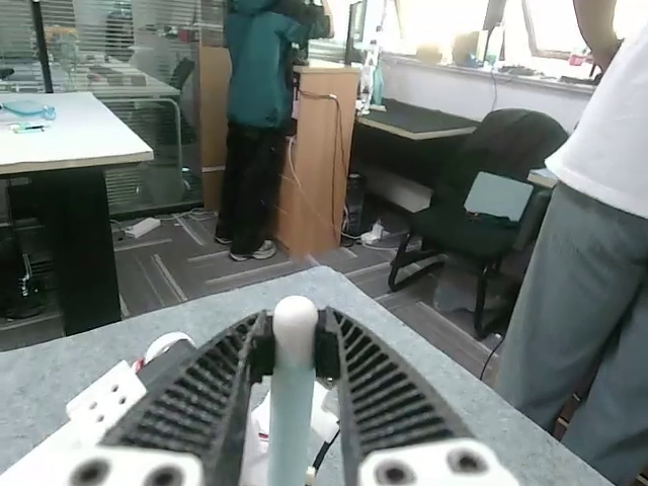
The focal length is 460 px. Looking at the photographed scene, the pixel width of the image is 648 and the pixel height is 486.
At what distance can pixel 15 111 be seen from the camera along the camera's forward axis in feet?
5.100

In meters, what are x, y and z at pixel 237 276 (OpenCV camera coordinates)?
(-0.368, 0.177, 2.070)

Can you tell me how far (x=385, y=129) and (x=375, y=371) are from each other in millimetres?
2097

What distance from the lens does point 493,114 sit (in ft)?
6.350

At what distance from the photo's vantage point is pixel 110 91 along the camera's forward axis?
2.293 metres

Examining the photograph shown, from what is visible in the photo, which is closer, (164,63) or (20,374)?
(20,374)

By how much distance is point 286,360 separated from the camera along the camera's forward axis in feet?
0.421

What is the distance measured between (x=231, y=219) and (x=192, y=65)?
872mm

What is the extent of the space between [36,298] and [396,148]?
1.792 meters

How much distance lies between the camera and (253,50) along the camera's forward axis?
6.290 feet

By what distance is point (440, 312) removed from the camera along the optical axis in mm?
1893

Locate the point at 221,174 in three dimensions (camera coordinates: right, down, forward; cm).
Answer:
(-55.4, -35.8, 260.5)

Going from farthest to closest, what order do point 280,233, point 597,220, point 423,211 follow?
point 280,233 > point 423,211 > point 597,220

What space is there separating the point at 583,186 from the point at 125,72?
7.239ft

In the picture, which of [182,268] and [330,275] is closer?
[330,275]

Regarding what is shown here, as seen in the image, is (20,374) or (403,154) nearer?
(20,374)

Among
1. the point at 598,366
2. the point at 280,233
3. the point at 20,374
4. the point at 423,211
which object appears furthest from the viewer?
the point at 280,233

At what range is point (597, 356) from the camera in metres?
0.879

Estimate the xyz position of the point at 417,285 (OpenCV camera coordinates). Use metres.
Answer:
(0.444, 0.213, 2.064)

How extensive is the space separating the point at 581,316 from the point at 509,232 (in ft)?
3.329

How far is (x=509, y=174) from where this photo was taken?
1796 mm

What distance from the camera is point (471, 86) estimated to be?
2.391m

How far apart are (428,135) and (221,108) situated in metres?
1.115
